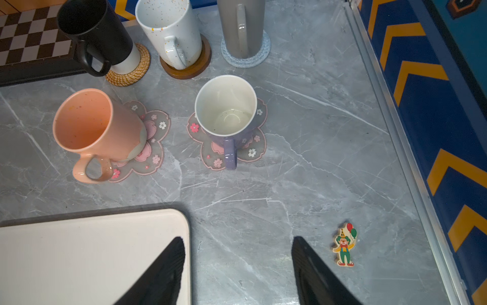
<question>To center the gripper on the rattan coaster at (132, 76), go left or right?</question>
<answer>My answer: left.</answer>
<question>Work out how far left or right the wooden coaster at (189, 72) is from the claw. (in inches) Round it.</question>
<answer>Looks like 4 inches left.</answer>
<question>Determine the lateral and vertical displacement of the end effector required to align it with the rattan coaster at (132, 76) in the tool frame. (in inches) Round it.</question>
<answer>The gripper should go 9 inches left and 2 inches up.</answer>
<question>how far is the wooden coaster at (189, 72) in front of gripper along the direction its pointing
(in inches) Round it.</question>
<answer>12 inches ahead.</answer>
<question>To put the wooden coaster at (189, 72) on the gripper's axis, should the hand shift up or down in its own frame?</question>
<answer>In the tool frame, pointing straight at the wooden coaster at (189, 72) requires the gripper to move up.</answer>
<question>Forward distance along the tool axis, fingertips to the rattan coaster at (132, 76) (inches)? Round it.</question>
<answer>Approximately 13 inches.</answer>
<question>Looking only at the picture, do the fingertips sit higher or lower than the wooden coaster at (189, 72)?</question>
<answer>In the picture, the fingertips appear lower than the wooden coaster at (189, 72).</answer>
